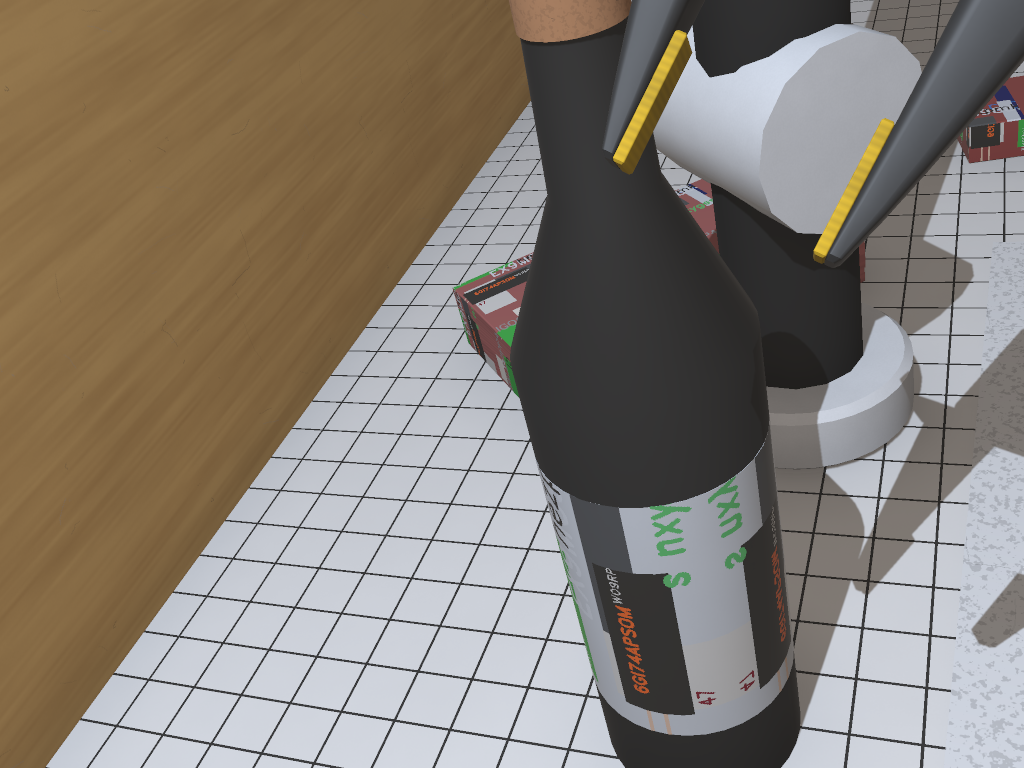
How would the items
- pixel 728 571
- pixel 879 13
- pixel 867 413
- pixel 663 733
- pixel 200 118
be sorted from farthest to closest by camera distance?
pixel 879 13 → pixel 200 118 → pixel 867 413 → pixel 663 733 → pixel 728 571

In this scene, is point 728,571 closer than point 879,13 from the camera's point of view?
Yes

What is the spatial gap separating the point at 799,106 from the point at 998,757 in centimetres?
25.4

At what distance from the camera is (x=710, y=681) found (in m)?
0.38

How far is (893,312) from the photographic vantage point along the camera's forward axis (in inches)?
24.91

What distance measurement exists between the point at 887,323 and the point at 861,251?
0.10m

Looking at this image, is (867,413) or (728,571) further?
(867,413)

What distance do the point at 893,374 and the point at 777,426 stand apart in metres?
0.06

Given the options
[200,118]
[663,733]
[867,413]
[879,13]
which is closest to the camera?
[663,733]

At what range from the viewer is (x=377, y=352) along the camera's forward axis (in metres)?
0.72

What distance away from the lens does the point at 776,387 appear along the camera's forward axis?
1.789ft

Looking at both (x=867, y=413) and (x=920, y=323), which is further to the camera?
(x=920, y=323)

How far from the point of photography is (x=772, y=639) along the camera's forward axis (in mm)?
382

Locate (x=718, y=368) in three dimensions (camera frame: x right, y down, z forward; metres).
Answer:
(0.058, -0.004, 0.311)

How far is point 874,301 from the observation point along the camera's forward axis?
2.116 feet

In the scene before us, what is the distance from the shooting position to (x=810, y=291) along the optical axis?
1.669 feet

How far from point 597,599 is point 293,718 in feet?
0.62

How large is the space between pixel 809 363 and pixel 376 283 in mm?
329

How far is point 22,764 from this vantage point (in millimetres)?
486

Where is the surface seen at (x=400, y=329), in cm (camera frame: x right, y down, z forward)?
(-7.3, -3.6, 73.4)

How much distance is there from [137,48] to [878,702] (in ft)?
1.45

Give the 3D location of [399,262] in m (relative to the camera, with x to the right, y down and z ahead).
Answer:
(-0.079, -0.085, 0.786)

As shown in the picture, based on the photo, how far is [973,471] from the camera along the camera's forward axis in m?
0.52
